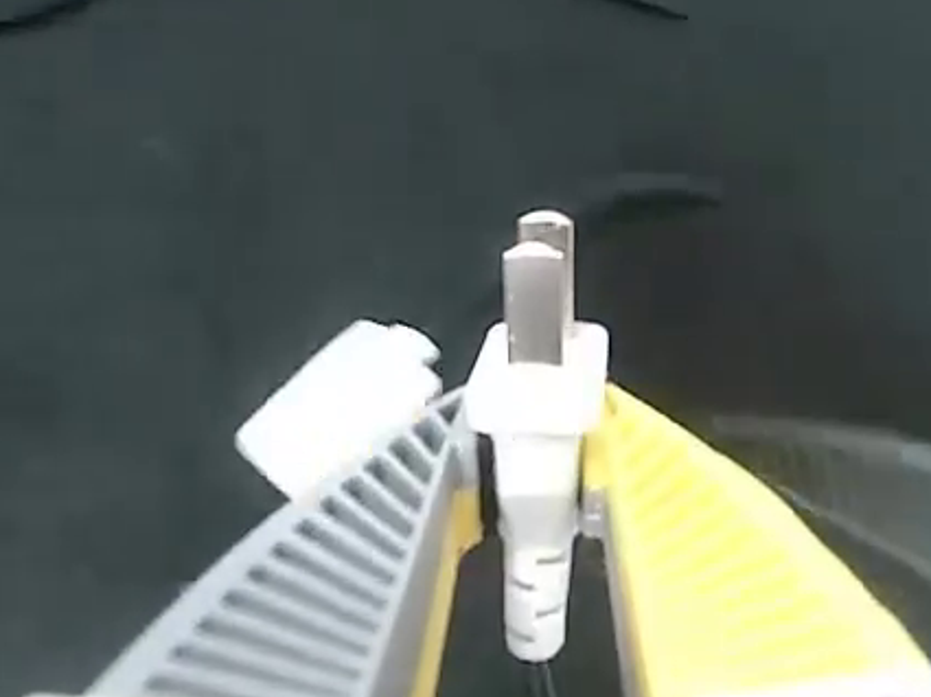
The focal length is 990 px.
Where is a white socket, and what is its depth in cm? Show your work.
Pixel: (336, 404)
Edge pixels: (262, 475), (425, 335)
Apparent size = √((425 − 262)² + (475 − 335)²) = 215 px
Real size ≈ 6.3 cm
Distance = focal length × real size / apparent size = 990 × 6.3 / 215 = 29.0 cm
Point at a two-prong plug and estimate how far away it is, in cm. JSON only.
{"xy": [533, 362], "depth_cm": 12.1}
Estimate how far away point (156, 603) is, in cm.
26.8
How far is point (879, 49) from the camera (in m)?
0.412
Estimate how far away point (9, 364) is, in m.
0.275
